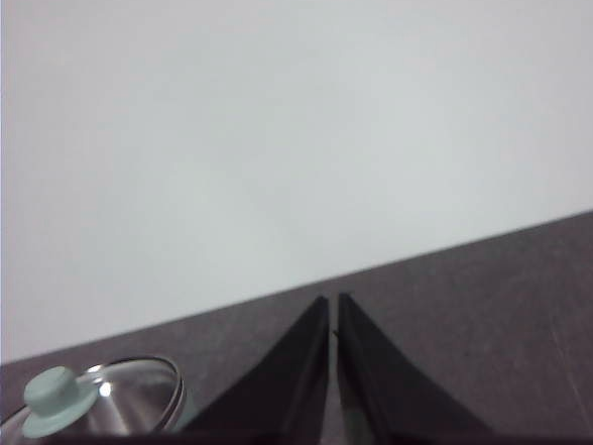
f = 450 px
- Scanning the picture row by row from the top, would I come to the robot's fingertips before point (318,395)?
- Yes.
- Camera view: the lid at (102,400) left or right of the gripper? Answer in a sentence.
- Measured against the claw, the lid at (102,400) lies left.
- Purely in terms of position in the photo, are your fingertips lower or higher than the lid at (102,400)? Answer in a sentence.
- In the photo, the fingertips appear higher than the lid at (102,400).
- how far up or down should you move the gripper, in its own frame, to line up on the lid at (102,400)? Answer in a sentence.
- The up/down move of the end effector in its own frame that lines it up with the lid at (102,400) is 19 centimetres down.
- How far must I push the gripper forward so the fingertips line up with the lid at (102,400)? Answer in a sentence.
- In the pointing direction, the distance still to close between the jaws and the lid at (102,400) is 16 centimetres.
